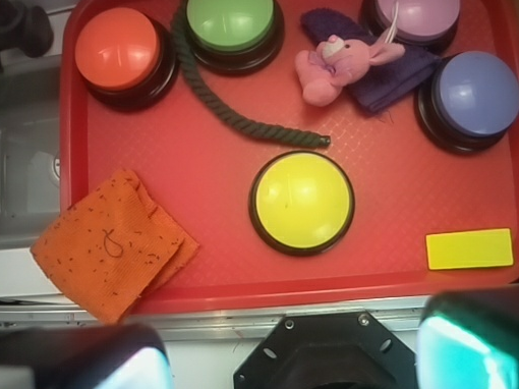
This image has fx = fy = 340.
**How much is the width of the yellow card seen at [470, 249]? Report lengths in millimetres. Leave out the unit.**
31

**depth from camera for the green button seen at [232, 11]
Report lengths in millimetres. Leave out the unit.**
258

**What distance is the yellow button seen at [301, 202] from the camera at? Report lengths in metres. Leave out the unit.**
0.253

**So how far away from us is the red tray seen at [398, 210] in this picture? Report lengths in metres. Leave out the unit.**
0.287

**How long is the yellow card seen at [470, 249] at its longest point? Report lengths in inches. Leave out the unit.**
2.8

